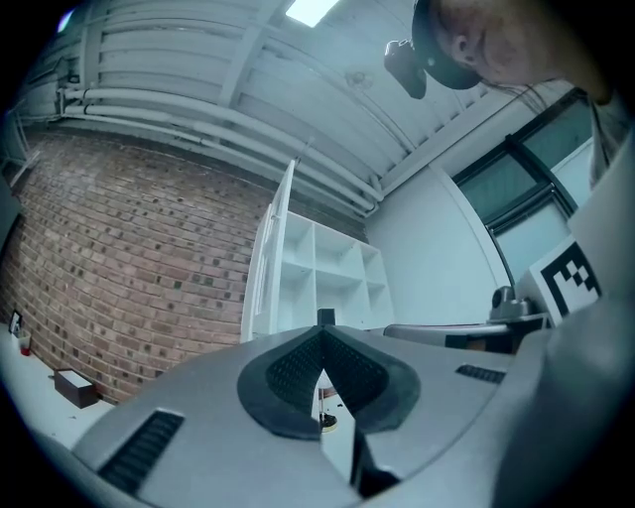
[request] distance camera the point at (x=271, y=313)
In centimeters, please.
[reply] 29.0 centimeters.
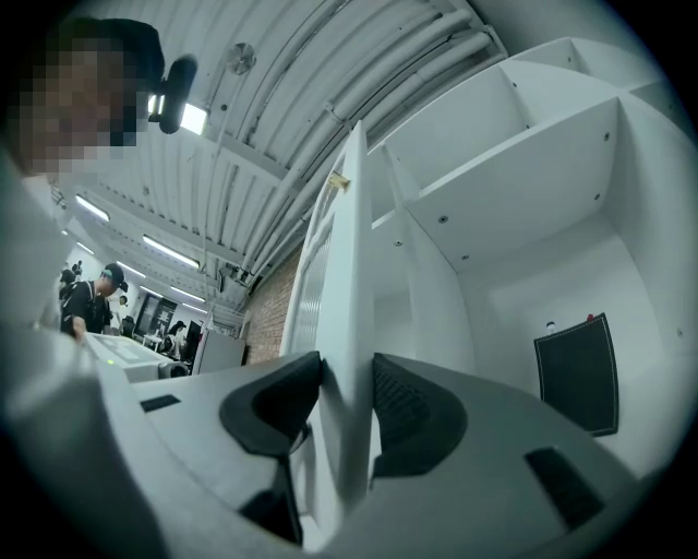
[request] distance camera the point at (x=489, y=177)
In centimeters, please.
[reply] 15.1 centimeters.
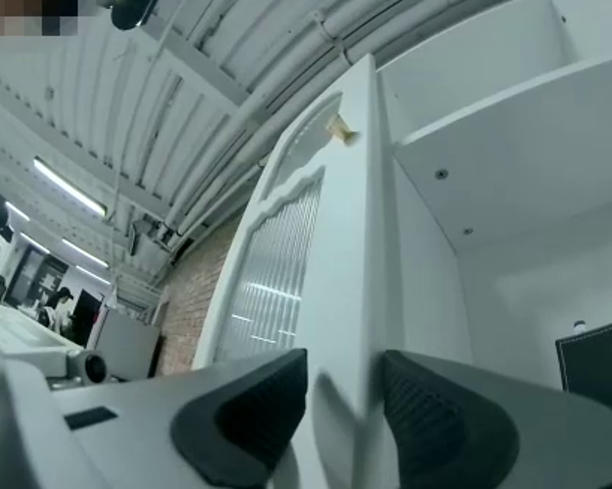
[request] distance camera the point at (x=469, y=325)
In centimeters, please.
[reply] 26.4 centimeters.
